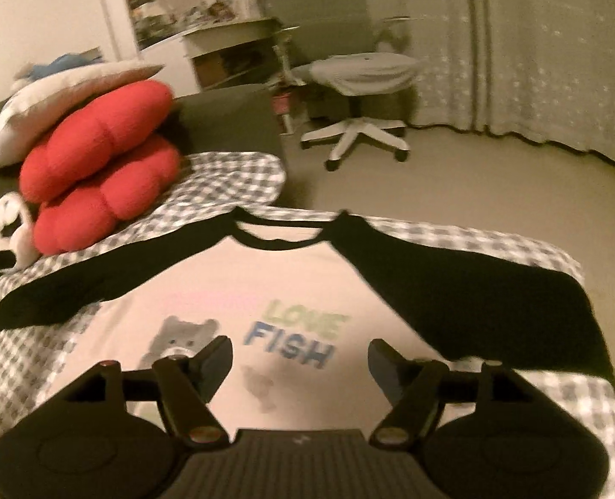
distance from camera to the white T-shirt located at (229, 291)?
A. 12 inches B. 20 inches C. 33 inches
A
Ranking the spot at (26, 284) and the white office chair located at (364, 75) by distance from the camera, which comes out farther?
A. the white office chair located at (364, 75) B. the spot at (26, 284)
A
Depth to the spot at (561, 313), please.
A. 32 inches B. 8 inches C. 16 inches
B
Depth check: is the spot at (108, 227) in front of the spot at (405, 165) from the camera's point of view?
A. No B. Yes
B
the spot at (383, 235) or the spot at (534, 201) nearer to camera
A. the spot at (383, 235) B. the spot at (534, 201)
A
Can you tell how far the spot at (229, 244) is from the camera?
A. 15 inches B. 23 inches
A
